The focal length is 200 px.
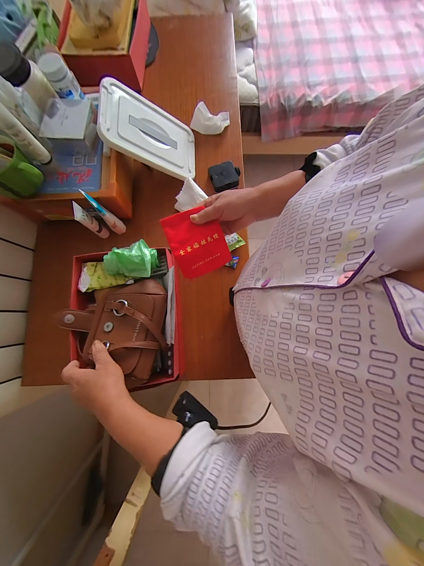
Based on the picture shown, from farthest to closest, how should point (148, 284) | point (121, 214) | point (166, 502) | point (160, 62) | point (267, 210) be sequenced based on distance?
point (160, 62), point (121, 214), point (148, 284), point (267, 210), point (166, 502)

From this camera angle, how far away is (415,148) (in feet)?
0.542

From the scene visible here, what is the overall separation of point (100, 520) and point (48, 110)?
5.330 feet

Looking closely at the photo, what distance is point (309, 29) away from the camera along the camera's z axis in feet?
3.504

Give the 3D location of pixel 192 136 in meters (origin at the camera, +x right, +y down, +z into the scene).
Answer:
(-0.058, -0.437, 0.608)

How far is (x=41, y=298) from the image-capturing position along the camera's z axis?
1.891ft

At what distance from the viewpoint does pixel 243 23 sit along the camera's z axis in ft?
3.444

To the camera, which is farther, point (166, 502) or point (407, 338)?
point (166, 502)

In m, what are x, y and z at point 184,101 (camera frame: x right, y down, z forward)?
(-0.089, -0.592, 0.666)

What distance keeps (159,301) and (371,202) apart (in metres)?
0.352

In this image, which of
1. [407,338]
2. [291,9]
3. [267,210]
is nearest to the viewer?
[407,338]

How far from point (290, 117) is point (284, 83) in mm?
157

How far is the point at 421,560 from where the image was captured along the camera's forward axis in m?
0.106

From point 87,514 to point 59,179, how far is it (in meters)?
1.432

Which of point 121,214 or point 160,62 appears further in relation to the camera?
point 160,62

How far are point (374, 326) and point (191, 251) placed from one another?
28.4 cm

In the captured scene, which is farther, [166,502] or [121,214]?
[121,214]

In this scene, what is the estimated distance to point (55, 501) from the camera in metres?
0.821

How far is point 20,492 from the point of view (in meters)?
0.716

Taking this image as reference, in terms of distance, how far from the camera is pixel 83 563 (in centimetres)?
84.3

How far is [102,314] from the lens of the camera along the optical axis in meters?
0.410

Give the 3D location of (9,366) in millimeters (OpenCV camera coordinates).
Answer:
(-506, 207, 510)

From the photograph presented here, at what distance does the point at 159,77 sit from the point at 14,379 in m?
0.991
